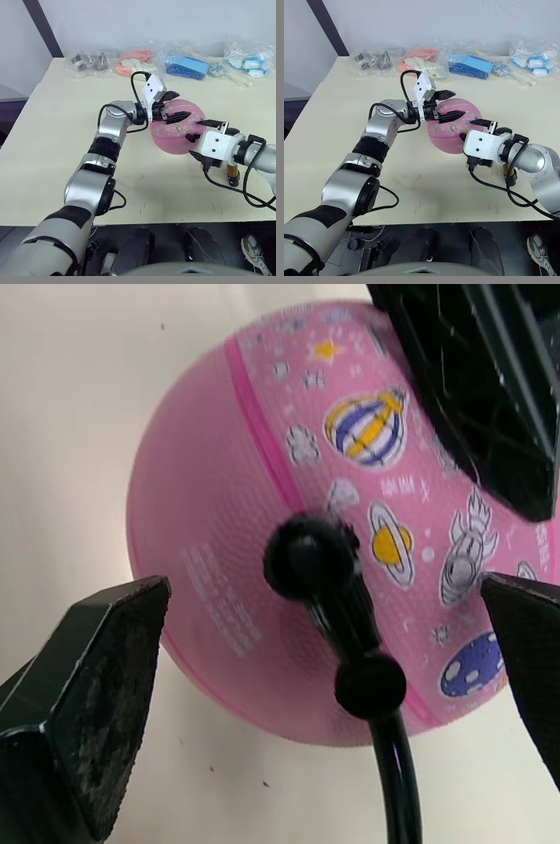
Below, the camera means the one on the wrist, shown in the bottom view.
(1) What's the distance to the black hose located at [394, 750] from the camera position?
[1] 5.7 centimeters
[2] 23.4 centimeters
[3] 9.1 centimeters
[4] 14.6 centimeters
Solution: 3
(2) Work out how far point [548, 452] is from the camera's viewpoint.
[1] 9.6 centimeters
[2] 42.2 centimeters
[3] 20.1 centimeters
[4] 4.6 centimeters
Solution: 1
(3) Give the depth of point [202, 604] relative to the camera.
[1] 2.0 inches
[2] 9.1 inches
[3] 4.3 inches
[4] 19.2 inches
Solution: 3
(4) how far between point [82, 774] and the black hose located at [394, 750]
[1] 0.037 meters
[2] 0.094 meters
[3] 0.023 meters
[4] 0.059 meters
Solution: 4
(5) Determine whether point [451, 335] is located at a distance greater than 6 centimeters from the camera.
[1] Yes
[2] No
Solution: 1
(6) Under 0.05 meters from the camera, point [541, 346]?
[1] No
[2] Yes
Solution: 1
